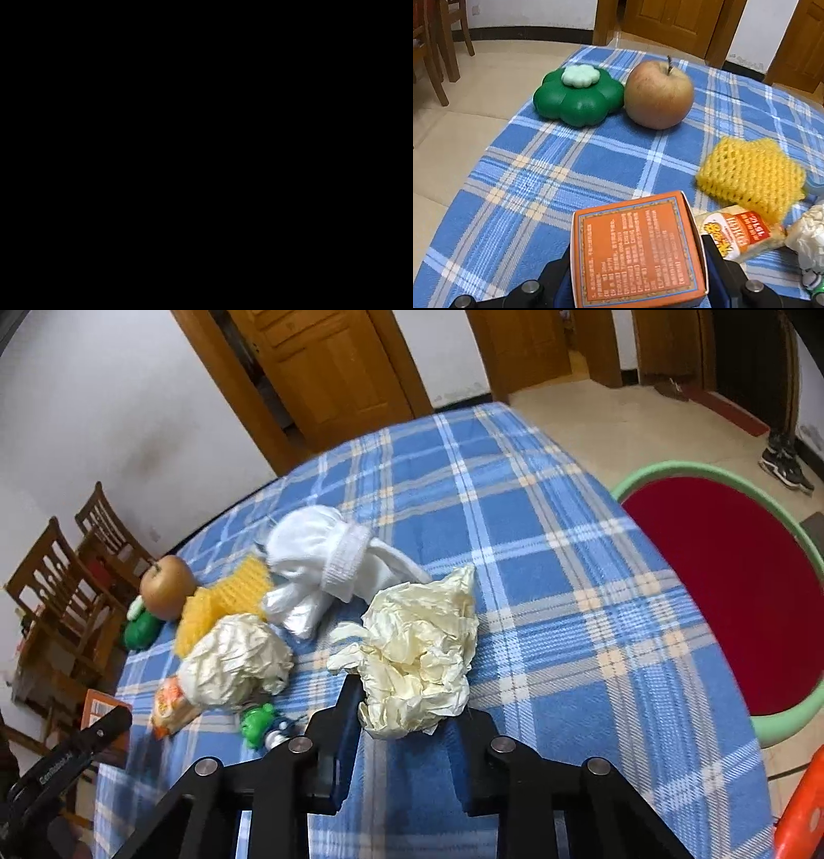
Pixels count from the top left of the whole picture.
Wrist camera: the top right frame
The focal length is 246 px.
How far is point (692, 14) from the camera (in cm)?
158.5
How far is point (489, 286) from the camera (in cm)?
11.8
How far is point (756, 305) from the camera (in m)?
0.06
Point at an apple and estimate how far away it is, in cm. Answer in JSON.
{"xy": [659, 95], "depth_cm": 20.4}
